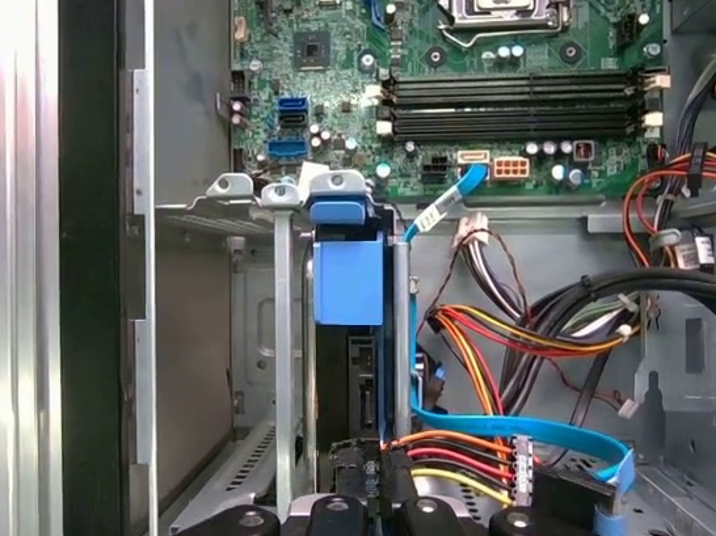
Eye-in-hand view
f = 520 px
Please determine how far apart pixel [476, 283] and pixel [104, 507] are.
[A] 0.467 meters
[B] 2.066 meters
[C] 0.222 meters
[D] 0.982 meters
[C]
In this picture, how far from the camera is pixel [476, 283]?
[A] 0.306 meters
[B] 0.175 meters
[A]
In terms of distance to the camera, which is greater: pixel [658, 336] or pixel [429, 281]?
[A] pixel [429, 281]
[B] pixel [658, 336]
[A]
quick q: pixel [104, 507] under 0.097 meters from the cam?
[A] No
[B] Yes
[A]
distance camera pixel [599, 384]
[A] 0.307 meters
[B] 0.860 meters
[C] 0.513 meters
[A]
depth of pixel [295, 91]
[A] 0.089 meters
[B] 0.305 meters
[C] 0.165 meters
[B]
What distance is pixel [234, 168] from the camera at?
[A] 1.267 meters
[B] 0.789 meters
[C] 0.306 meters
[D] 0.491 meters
[C]
